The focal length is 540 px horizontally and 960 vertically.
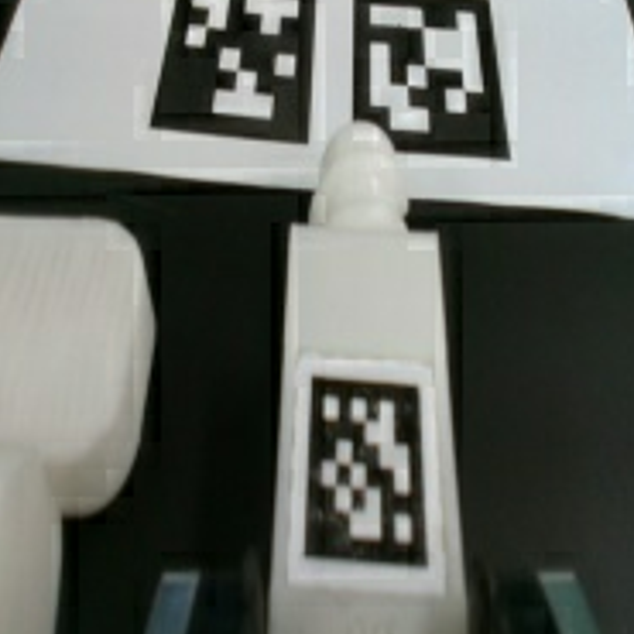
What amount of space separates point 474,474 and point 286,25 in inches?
4.35

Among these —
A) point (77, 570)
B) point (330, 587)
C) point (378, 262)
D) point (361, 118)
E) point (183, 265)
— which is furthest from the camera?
point (361, 118)

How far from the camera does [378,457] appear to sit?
84 mm

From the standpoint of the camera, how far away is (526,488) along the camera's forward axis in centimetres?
12.5

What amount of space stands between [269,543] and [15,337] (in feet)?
0.20

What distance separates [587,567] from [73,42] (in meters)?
0.18

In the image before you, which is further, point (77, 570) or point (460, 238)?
point (460, 238)

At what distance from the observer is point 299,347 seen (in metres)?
0.09

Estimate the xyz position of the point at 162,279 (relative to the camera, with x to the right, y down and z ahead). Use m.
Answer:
(-0.042, -0.006, 0.148)

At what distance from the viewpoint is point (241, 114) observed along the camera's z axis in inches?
6.78

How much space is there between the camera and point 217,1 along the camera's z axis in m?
0.19

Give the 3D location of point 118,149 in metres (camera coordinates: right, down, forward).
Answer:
(-0.060, -0.029, 0.166)

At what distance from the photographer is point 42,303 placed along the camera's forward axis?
0.397 ft

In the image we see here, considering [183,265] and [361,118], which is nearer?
[183,265]

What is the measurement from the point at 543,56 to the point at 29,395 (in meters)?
0.16

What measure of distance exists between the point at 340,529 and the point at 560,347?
85 mm

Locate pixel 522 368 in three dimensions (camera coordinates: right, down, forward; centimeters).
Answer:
(5.2, 0.7, 13.7)

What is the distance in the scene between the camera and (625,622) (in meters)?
0.11

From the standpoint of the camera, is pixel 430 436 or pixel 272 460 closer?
pixel 430 436

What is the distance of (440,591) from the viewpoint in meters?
0.08

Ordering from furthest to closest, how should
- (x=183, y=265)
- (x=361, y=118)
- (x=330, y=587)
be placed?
(x=361, y=118) → (x=183, y=265) → (x=330, y=587)

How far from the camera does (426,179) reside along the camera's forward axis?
0.16 metres
